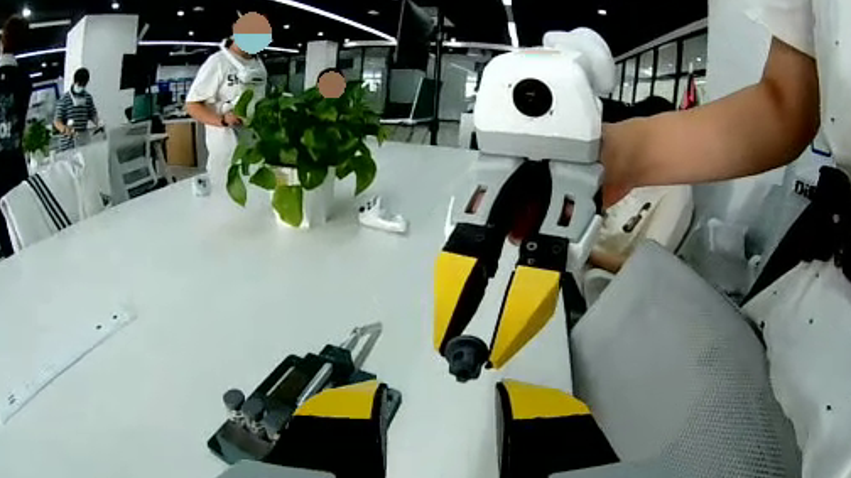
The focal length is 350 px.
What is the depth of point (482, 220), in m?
0.189
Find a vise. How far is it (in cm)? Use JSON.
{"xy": [289, 399], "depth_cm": 24.8}
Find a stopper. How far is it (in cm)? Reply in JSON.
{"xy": [466, 360], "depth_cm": 13.9}
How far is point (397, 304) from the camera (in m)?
0.462
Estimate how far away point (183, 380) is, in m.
0.287
